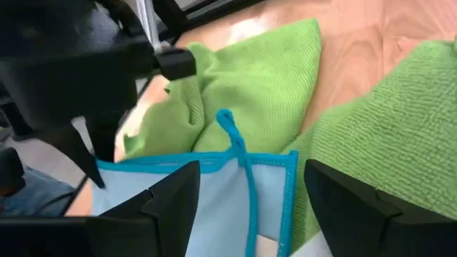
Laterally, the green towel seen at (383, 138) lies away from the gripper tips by 6.0 cm to the right.
